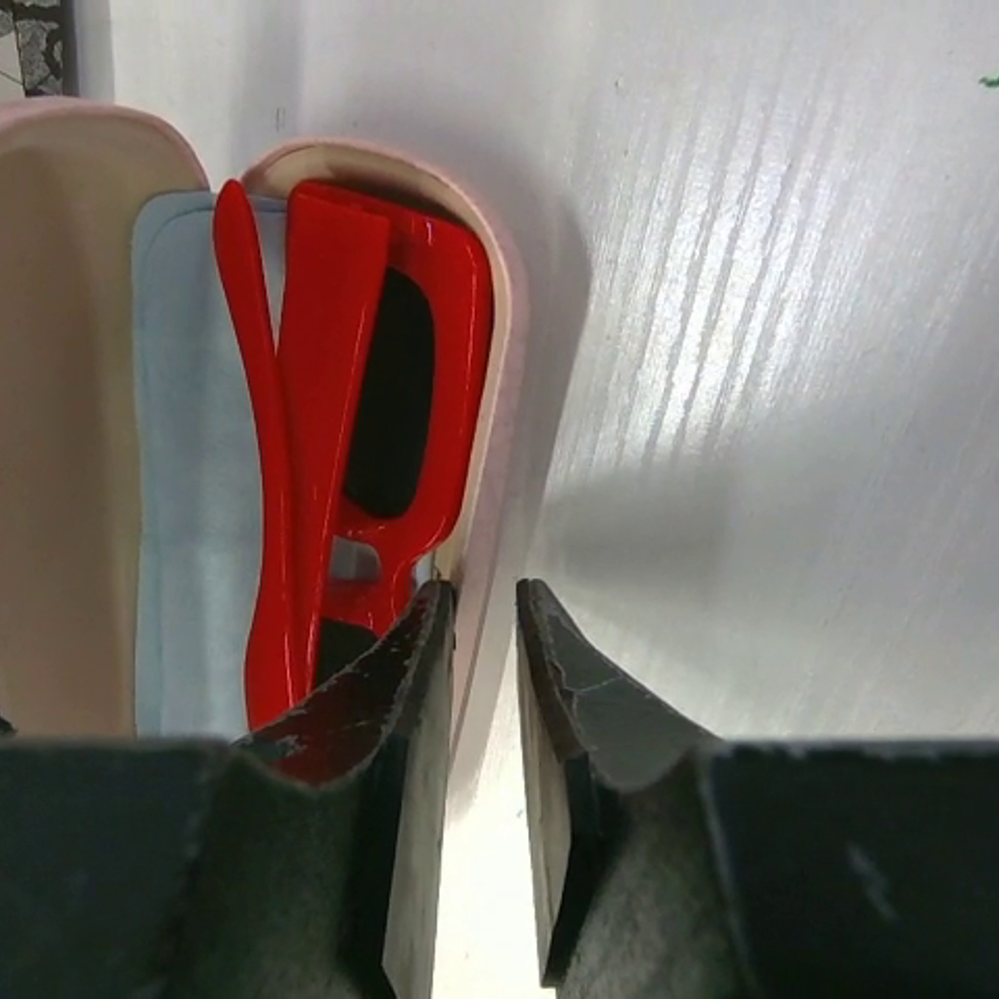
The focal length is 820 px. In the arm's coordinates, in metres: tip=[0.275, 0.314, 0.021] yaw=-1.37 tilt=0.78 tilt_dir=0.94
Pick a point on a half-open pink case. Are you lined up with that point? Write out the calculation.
Half-open pink case: pixel (3, 271)
Going straight down, the gripper lands at: (493, 588)
Offset right in the picture: about -0.052 m
Offset up in the picture: about 0.057 m
Picture right, in the arm's axes = (cos(yaw), sin(yaw)) = (cos(-1.37), sin(-1.37)) = (0.199, -0.980)
Picture up, in the arm's axes = (-sin(yaw), cos(yaw)) = (0.980, 0.199)
Move = offset right * picture right + offset up * picture up = -0.052 * (0.199, -0.980) + 0.057 * (0.980, 0.199) = (0.046, 0.062) m
New position = tip + move = (0.275, 0.314) + (0.046, 0.062) = (0.321, 0.376) m
Length of the move = sqrt(0.046^2 + 0.062^2) = 0.077 m
Lined up (within 0.02 m)? 0.077 >= 0.02, so no
